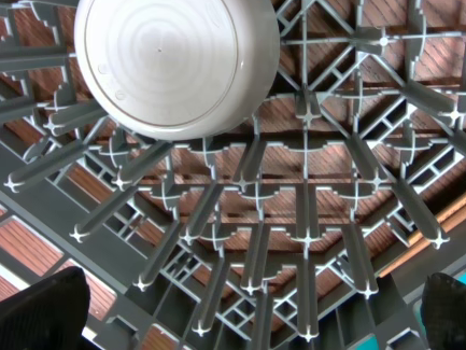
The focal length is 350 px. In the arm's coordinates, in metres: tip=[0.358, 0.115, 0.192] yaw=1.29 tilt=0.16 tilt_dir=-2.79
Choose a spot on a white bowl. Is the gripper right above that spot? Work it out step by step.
White bowl: at (178, 35)
Going straight down, the gripper lands at: (279, 129)
Error right in the image ≈ -0.049 m
Error up in the image ≈ 0.067 m
Image right, in the arm's axes = (cos(yaw), sin(yaw)) = (cos(1.29), sin(1.29)) = (0.277, 0.961)
Image up, in the arm's axes = (-sin(yaw), cos(yaw)) = (-0.961, 0.277)
Move = error right * image right + error up * image up = -0.049 * (0.277, 0.961) + 0.067 * (-0.961, 0.277) = (-0.078, -0.029) m
Goal = tip + move = (0.358, 0.115) + (-0.078, -0.029) = (0.280, 0.086) m
Distance to move = sqrt((-0.078)^2 + (-0.029)^2) = 0.083 m
Lined up (within 0.02 m)? 0.083 >= 0.02, so no
